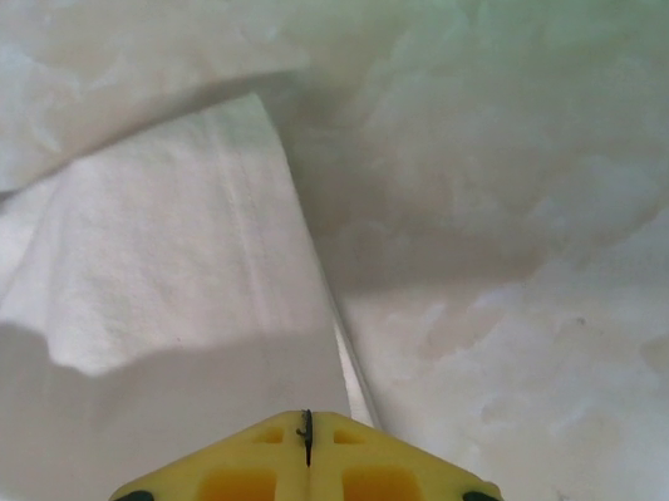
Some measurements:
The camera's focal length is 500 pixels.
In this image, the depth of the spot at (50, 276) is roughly 18.7 cm.
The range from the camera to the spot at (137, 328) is 18.0 cm.
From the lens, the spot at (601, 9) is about 17.5 cm away.
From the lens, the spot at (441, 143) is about 17.8 cm away.
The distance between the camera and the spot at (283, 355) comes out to 17.4 cm.
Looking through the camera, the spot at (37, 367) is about 18.9 cm away.
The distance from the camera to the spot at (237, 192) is 17.7 cm.
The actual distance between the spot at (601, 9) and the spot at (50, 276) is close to 22.5 cm.
